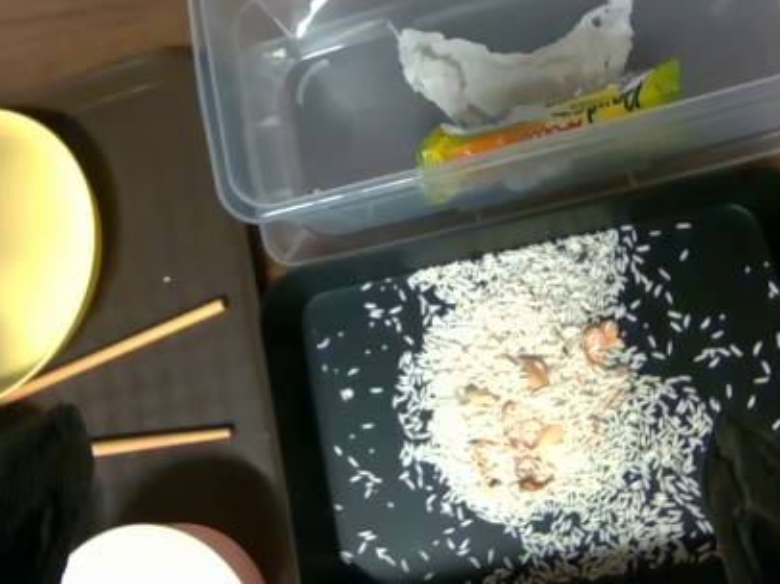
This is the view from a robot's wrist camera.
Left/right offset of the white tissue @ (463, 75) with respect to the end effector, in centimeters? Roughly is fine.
right by 4 cm
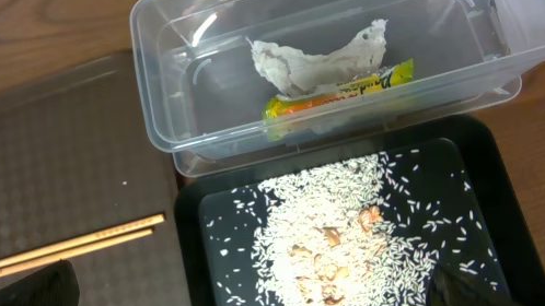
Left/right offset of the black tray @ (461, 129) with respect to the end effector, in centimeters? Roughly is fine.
right by 18 cm
